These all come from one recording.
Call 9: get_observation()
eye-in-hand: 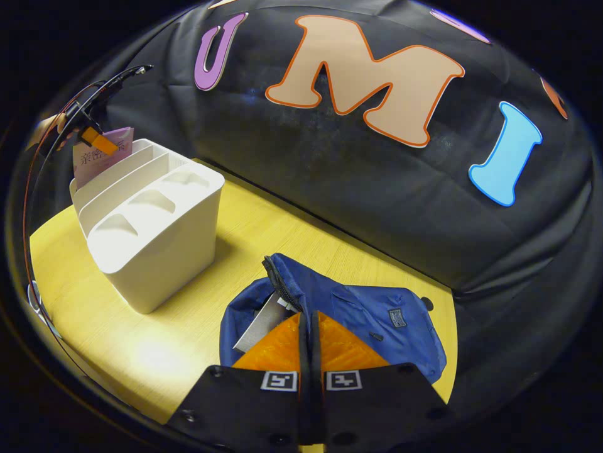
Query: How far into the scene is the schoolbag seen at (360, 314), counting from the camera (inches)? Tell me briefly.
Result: That's 12.9 in.
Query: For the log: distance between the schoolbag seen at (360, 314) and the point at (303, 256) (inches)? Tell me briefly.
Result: The distance is about 8.4 in.
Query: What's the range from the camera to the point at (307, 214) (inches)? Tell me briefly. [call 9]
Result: 24.0 in or so.
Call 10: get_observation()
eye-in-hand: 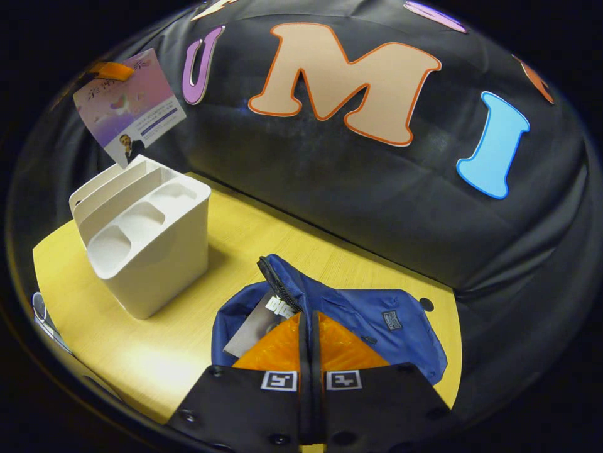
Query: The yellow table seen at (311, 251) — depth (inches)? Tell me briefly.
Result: About 20.8 in.
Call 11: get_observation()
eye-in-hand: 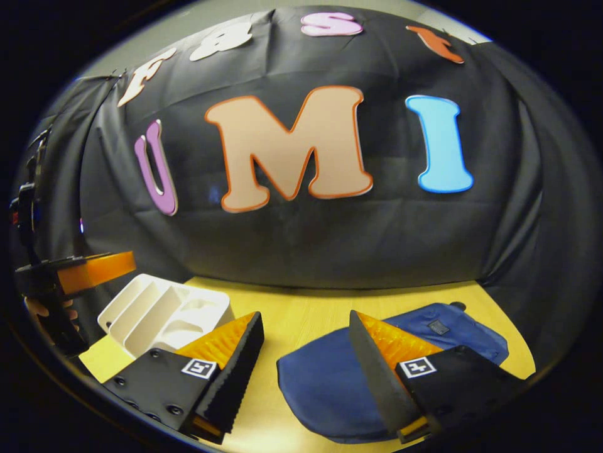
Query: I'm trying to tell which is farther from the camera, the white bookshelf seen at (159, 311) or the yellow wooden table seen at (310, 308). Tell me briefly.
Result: My answer is the yellow wooden table.
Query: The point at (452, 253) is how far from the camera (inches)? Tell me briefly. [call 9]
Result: Close to 17.3 in.
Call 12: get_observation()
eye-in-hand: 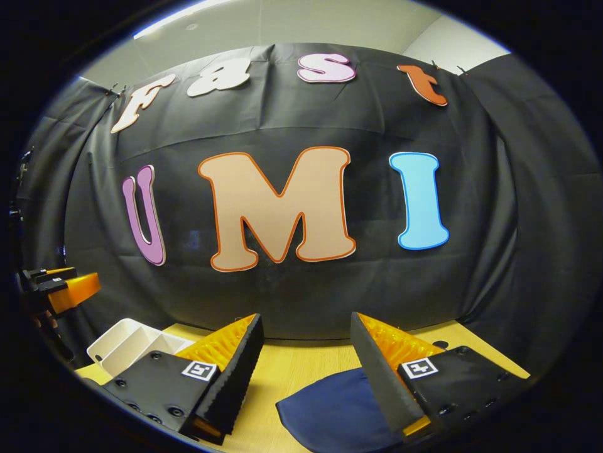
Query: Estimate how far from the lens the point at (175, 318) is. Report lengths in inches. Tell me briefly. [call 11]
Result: Roughly 10.1 in.
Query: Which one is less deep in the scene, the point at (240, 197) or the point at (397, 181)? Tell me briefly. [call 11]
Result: The point at (397, 181), by the look of it.
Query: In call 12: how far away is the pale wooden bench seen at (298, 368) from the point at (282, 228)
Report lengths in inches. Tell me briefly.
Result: About 16.8 in, straight-line.
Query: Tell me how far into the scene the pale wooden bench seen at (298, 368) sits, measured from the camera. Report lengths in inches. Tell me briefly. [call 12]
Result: The pale wooden bench seen at (298, 368) sits about 16.4 in away.
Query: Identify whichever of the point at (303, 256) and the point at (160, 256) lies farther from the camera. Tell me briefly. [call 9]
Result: The point at (303, 256), by depth.
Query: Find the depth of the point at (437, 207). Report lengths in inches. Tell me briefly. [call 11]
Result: It's about 16.0 in away.
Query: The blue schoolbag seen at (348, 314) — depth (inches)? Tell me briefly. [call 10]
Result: Approximately 13.0 in.
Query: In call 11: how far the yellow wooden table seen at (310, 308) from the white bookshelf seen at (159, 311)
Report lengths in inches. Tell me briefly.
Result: Best guess: 15.5 in.
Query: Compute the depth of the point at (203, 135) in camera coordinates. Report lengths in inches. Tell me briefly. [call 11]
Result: It's 16.0 in away.
